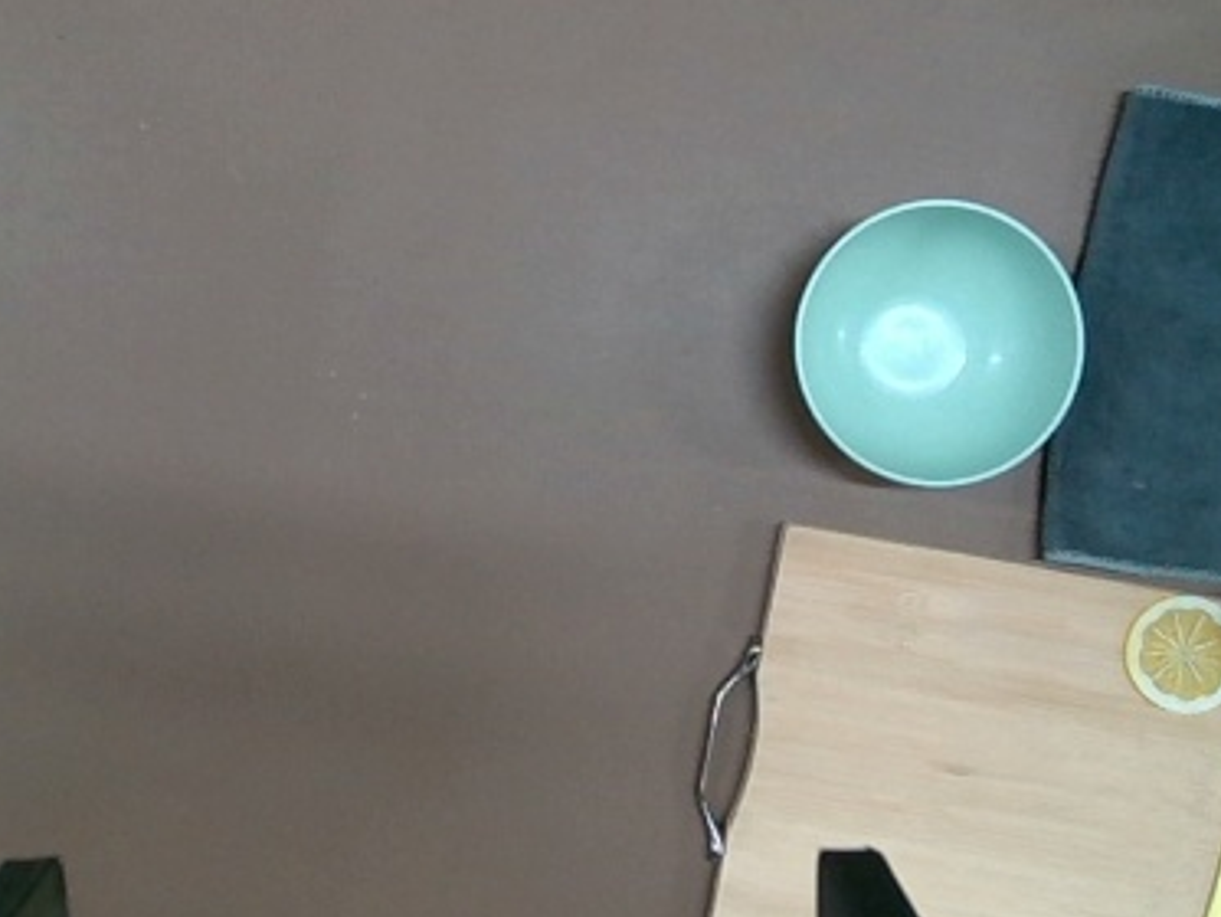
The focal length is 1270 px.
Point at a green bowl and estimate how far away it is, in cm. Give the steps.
Pixel: (941, 322)
Edges: (939, 201), (939, 486)
Size in pixels = 486 - 201 = 285 px
True size ≈ 13.5 cm
Depth = focal length · true size / size in pixels = 1270 · 13.5 / 285 = 60.2 cm
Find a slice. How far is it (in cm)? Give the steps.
Pixel: (1183, 653)
Edges: (1184, 597), (1184, 712)
Size in pixels = 712 - 597 = 115 px
True size ≈ 5.7 cm
Depth = focal length · true size / size in pixels = 1270 · 5.7 / 115 = 62.9 cm
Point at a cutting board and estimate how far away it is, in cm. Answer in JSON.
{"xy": [957, 725], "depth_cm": 63.2}
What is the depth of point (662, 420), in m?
0.646
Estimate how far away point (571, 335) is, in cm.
64.8
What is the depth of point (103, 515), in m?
0.663
